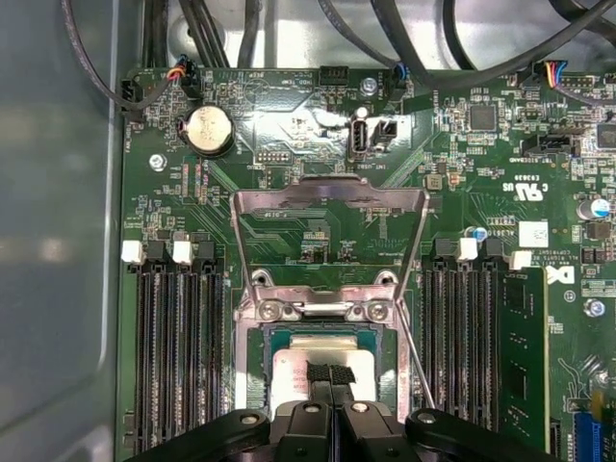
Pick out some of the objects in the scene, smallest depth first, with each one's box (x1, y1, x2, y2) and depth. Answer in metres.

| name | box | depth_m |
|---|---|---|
| metal screw | [417, 413, 436, 424] | 0.103 |
| black cable | [318, 0, 398, 68] | 0.123 |
| black cable | [371, 0, 616, 90] | 0.125 |
| metal screw | [259, 301, 282, 321] | 0.163 |
| metal screw | [368, 302, 389, 321] | 0.163 |
| black memory slot | [135, 273, 151, 453] | 0.165 |
| metal screw | [584, 299, 606, 318] | 0.167 |
| metal screw | [149, 154, 167, 172] | 0.170 |
| green circuit board | [116, 69, 616, 460] | 0.171 |
| metal screw | [360, 77, 378, 96] | 0.172 |
| black cable | [443, 0, 476, 70] | 0.178 |
| black cable | [179, 0, 214, 67] | 0.183 |
| black cable | [193, 0, 230, 68] | 0.185 |
| black cable | [141, 0, 154, 67] | 0.186 |
| black cable | [238, 0, 260, 68] | 0.186 |
| black cable | [151, 0, 168, 67] | 0.189 |

